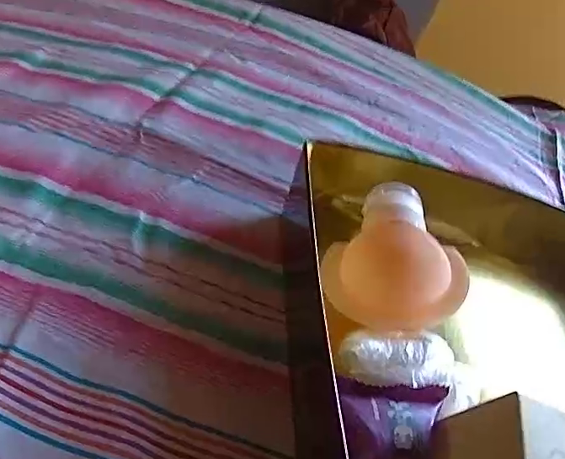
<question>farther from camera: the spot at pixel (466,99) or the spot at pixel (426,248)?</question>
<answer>the spot at pixel (466,99)</answer>
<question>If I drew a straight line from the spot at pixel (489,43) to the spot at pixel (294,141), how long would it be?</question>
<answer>75.6 centimeters</answer>
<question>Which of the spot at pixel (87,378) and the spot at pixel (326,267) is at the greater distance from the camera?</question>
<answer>the spot at pixel (326,267)</answer>
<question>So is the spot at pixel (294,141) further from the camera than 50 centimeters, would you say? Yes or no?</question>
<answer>no</answer>
